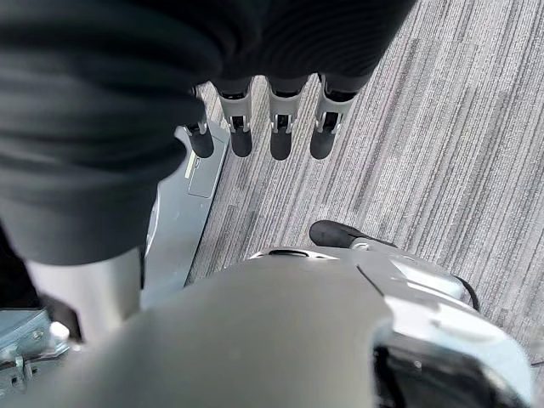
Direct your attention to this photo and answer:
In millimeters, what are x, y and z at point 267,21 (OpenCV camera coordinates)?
(2, -47, 65)

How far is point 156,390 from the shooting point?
7.2 centimetres

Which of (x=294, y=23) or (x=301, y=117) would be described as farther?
(x=301, y=117)

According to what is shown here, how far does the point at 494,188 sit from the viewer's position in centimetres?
48.5

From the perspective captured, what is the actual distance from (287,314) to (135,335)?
0.170 feet

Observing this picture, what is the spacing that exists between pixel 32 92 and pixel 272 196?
58.7cm

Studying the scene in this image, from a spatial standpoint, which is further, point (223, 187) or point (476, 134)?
point (223, 187)

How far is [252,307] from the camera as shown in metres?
0.10

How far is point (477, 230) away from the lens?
48.9 cm

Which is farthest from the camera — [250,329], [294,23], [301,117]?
[301,117]

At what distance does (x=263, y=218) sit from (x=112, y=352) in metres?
0.56

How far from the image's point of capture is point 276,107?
0.14 metres

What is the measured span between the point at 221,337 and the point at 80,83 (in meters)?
0.08

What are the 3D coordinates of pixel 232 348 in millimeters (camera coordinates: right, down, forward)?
(-8, 42, 86)

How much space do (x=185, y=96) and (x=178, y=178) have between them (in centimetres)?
50.8

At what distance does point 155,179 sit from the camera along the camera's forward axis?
0.223ft

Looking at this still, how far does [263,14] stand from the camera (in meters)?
0.06

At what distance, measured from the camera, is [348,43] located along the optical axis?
7.5 centimetres

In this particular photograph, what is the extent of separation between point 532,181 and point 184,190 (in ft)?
2.13

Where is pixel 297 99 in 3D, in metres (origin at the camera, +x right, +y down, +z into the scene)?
(0.019, -0.058, 0.133)

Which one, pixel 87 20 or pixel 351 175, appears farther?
pixel 351 175

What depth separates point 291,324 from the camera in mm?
94

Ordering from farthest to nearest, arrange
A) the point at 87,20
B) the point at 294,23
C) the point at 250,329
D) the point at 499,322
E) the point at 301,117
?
the point at 301,117
the point at 499,322
the point at 250,329
the point at 294,23
the point at 87,20
